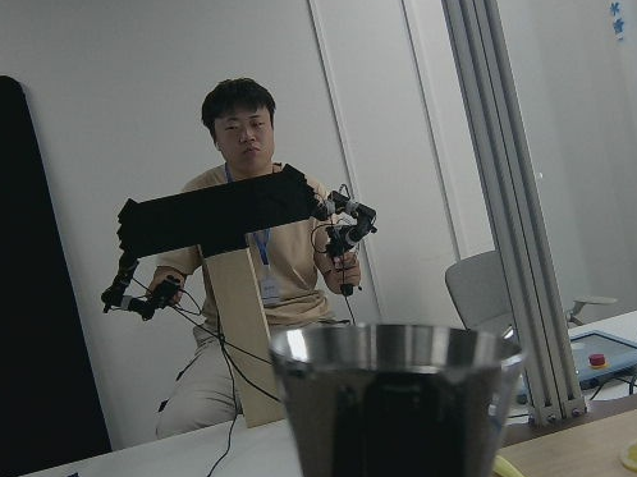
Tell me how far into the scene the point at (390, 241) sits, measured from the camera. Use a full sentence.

From the lens, the point at (390, 241) is about 269.3 cm away.

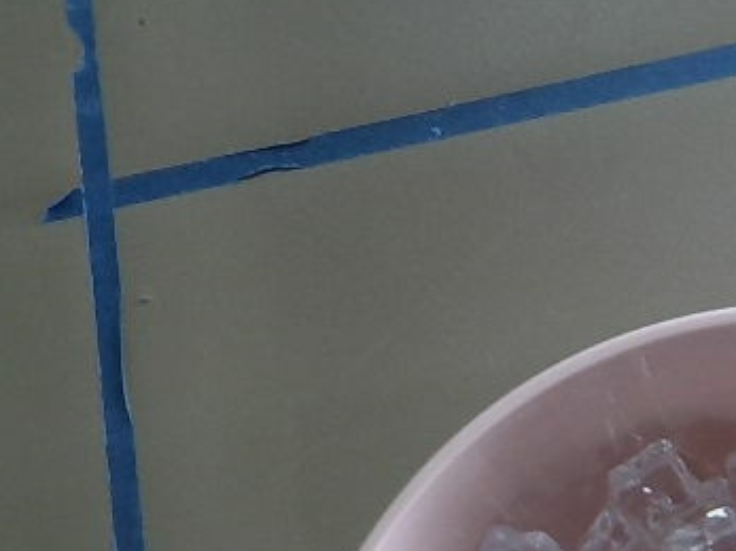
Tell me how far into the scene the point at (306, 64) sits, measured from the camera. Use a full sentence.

From the lens, the point at (306, 64) is about 33.5 cm away.

